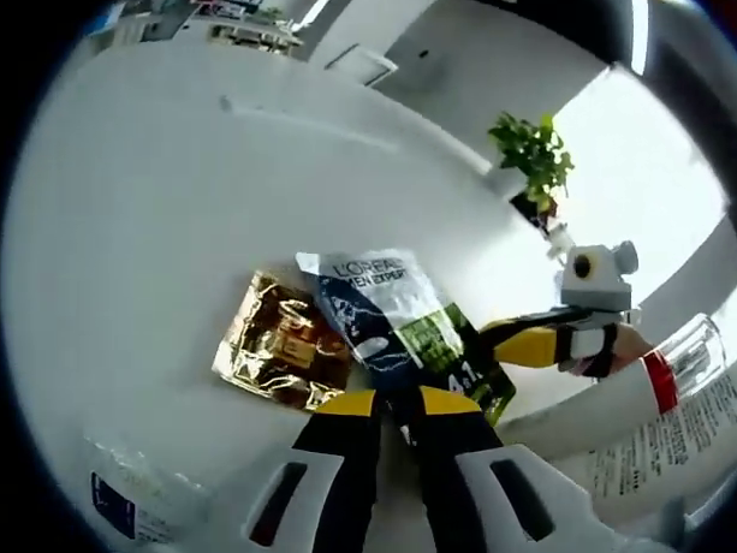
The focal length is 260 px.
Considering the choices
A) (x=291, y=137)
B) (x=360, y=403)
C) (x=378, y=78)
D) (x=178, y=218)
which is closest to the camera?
(x=360, y=403)

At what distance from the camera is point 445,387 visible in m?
0.14

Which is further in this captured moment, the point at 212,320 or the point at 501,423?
the point at 501,423

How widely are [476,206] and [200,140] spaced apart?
49.1 centimetres

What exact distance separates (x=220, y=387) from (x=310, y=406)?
0.136 feet

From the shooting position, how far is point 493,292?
0.28 m

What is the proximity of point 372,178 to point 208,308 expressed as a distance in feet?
0.74

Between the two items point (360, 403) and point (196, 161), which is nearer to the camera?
point (360, 403)

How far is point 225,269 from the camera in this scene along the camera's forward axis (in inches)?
4.72

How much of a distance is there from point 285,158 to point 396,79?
2933mm

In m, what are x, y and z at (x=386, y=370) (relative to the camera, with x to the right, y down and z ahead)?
(0.009, 0.052, 0.134)

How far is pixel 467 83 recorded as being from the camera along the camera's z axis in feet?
5.98

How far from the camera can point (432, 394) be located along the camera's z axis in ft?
0.32

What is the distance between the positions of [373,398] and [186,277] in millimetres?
106

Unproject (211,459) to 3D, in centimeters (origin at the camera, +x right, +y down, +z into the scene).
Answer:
(-6.4, 7.1, 6.6)

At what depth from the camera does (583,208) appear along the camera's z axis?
1516mm

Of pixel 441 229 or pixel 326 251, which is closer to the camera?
pixel 326 251

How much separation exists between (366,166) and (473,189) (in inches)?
15.21

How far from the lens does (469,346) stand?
17.6 centimetres

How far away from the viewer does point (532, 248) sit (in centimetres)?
62.0

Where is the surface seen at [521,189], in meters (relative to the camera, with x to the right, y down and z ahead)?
(0.526, -0.308, 0.735)

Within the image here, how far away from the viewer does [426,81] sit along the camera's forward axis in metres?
2.05

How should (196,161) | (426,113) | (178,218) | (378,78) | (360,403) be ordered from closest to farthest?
(360,403) < (178,218) < (196,161) < (378,78) < (426,113)
